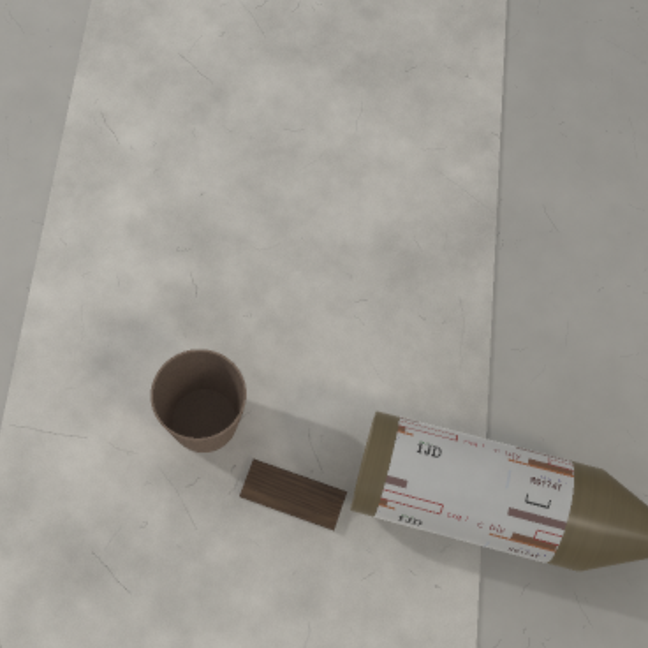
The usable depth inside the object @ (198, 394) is 2 in.
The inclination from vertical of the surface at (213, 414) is 90°.
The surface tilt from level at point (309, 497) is 0°.
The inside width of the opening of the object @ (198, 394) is 2 in.
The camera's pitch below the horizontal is 68°.
